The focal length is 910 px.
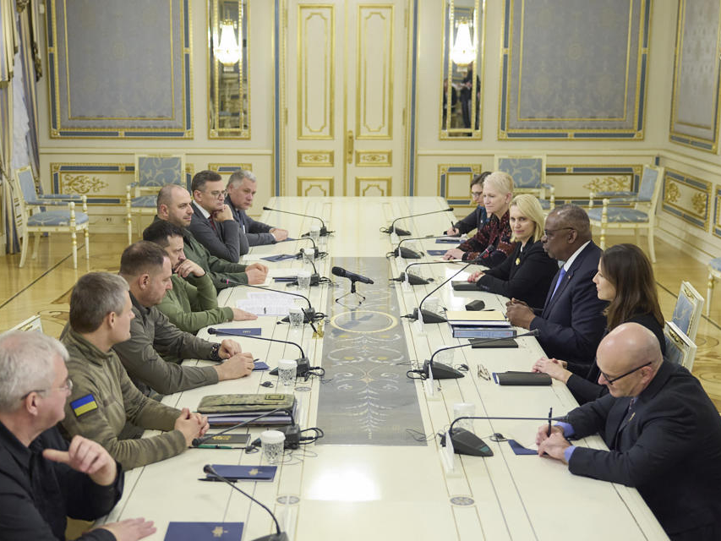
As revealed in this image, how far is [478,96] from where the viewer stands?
9.49 m

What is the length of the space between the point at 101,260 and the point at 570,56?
5.12 m

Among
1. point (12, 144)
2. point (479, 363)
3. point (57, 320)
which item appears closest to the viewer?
point (479, 363)

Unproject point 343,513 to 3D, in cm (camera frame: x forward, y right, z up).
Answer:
(234, -4, -62)

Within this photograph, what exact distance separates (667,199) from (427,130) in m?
2.58

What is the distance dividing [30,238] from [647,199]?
6.09m

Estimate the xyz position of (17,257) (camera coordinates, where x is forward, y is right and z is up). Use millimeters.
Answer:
(8505, -3187, 122)

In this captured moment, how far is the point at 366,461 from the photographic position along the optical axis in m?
2.64

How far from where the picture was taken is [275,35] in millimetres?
9325

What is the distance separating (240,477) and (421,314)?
5.29ft

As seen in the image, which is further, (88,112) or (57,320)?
(88,112)

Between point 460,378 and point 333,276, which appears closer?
point 460,378

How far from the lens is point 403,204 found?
771cm

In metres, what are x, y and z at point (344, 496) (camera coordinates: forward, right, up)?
(2.42, -0.04, -0.60)

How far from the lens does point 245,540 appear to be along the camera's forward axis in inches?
87.0

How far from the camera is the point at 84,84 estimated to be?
9.40 meters

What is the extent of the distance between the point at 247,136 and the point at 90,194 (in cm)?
177

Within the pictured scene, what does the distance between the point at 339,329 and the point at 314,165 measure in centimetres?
584

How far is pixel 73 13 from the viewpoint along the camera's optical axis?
30.3 ft

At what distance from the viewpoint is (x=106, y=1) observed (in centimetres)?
921

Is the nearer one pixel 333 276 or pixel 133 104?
pixel 333 276

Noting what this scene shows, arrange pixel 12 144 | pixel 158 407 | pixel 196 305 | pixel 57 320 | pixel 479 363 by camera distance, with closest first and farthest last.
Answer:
1. pixel 158 407
2. pixel 479 363
3. pixel 196 305
4. pixel 57 320
5. pixel 12 144

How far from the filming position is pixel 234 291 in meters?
4.66
